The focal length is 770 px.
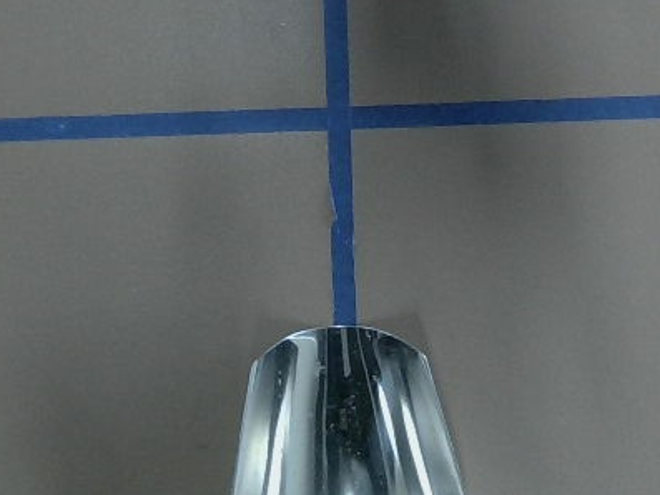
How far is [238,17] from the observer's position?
34.0cm

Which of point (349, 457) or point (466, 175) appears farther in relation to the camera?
point (466, 175)

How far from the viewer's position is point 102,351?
13.02 inches

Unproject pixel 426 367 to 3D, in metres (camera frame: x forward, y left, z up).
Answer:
(0.312, -0.040, -0.049)

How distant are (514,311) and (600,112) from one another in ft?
0.310

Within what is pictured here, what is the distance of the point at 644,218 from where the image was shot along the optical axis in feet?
1.080

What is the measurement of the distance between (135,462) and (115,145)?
13.6cm

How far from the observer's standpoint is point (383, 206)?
0.332 m

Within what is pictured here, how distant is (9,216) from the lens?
0.336 metres

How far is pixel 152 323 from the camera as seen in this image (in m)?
0.331

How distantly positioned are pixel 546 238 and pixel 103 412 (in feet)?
0.669

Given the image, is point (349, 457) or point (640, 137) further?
point (640, 137)

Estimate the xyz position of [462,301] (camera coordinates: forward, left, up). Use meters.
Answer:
(0.328, -0.057, -0.023)

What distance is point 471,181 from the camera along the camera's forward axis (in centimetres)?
33.2

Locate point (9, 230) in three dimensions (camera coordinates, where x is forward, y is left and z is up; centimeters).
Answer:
(33.6, 13.8, 0.7)

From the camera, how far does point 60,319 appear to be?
1.090 ft

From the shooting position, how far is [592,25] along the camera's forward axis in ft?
1.104

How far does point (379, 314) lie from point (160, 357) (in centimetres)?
9.6

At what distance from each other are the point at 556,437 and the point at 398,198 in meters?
0.123

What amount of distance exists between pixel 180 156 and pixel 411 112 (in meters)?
0.102

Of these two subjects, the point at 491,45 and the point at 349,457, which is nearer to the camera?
the point at 349,457
